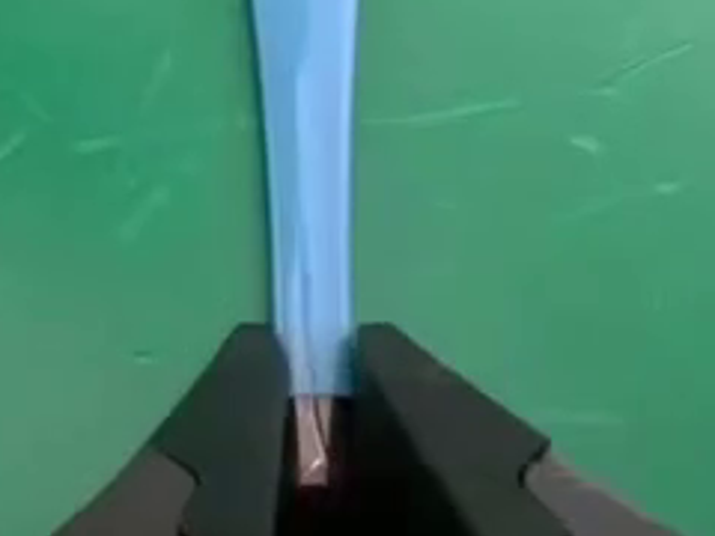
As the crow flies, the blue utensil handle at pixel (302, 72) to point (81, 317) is 3.4 cm.
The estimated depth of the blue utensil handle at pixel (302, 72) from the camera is 9.9 cm.
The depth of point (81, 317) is 8.7 cm.
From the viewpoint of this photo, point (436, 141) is 10.1 cm away.
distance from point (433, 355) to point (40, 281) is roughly 3.8 cm
